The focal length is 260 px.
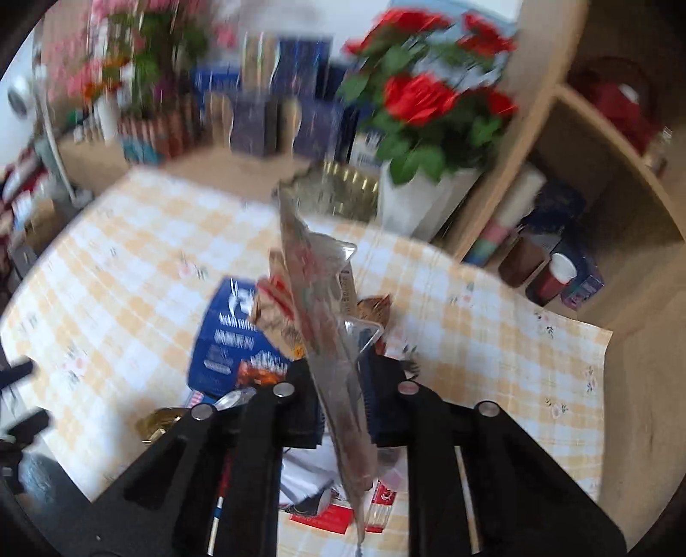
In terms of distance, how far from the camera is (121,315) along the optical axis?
26.8cm

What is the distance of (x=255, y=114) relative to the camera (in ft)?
1.70

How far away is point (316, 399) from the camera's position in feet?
0.25

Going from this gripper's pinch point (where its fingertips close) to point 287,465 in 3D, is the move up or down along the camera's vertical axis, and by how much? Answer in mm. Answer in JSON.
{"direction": "down", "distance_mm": 84}

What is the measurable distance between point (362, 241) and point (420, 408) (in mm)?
378

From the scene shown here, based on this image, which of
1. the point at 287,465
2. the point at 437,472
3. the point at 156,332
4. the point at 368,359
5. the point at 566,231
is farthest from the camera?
the point at 566,231

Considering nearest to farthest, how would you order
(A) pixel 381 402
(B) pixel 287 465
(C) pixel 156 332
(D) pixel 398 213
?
(A) pixel 381 402
(B) pixel 287 465
(C) pixel 156 332
(D) pixel 398 213

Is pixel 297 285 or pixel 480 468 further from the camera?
pixel 297 285

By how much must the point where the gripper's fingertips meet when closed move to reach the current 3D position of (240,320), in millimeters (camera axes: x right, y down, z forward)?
(-120, 17, 158)

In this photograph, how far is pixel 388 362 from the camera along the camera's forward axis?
9.6 centimetres

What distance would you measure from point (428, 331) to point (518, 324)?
0.19m

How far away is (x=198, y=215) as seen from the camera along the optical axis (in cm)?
40.9

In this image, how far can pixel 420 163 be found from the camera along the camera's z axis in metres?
0.28

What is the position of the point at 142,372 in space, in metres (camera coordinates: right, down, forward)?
(-0.242, 0.118, 0.234)

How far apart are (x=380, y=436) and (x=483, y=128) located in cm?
35.7

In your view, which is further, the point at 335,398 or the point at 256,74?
the point at 256,74

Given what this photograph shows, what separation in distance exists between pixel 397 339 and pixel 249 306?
189 millimetres

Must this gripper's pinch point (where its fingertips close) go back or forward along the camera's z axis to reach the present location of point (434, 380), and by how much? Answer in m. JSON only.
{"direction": "forward", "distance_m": 0.174}

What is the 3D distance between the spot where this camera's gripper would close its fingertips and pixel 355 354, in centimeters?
3.0

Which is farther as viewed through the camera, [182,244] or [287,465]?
[182,244]

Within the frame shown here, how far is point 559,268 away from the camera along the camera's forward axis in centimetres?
39.1

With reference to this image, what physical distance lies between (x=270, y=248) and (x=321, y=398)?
0.34m

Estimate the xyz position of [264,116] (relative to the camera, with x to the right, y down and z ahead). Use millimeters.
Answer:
(-184, -369, 517)

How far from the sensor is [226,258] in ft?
1.20

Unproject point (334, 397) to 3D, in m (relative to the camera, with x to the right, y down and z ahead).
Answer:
(-0.003, 0.042, 0.083)

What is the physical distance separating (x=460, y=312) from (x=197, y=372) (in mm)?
366

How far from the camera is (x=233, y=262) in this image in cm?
36.2
